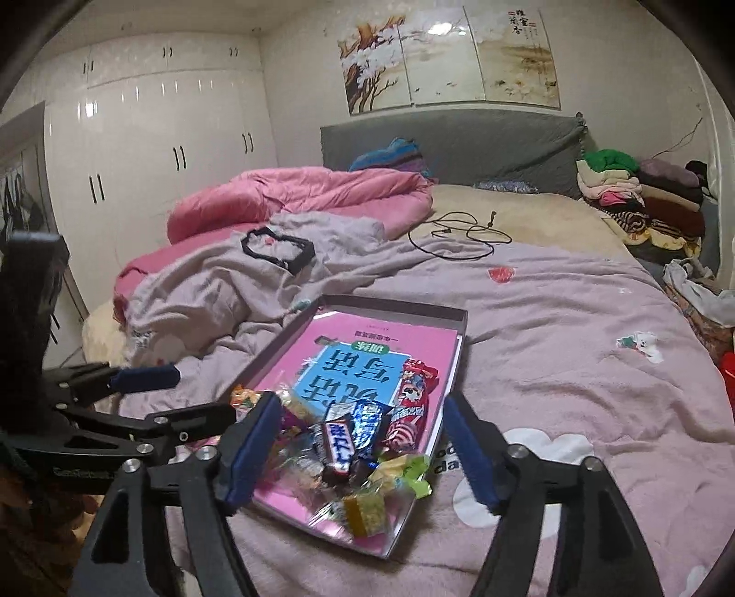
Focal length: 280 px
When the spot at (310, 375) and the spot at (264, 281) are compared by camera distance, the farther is the spot at (264, 281).
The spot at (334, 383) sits 314 mm from the camera.
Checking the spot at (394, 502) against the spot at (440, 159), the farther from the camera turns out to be the spot at (440, 159).
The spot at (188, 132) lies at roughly 1650 mm from the camera.
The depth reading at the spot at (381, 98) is 1846 mm.
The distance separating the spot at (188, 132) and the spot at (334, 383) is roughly 2608 mm.
